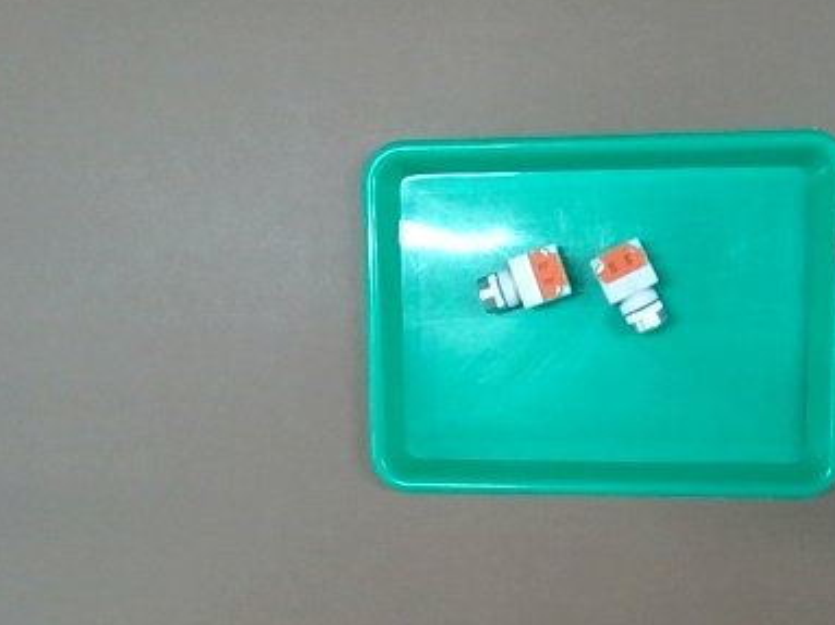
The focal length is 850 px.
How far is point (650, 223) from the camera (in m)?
0.61
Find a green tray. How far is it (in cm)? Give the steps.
Pixel: (546, 399)
Edges: (609, 138), (609, 493)
Span in the image = 493 - 138 = 355 px
Physical span ~ 25.1 cm
Depth = focal length * physical span / span in the image = 850 * 25.1 / 355 = 60.1 cm
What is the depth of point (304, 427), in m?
0.65
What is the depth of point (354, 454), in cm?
64.6
